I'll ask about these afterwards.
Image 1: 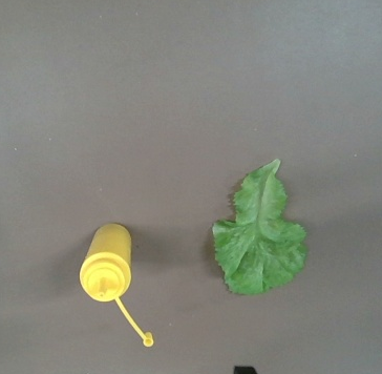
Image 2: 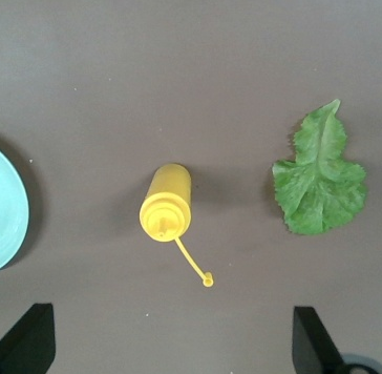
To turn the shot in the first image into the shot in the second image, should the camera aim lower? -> yes
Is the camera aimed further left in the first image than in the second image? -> no
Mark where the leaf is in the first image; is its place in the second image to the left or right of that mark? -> right
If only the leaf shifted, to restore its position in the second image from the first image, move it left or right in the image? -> right
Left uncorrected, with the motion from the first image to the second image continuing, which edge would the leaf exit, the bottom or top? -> top
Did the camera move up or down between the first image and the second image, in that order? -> down
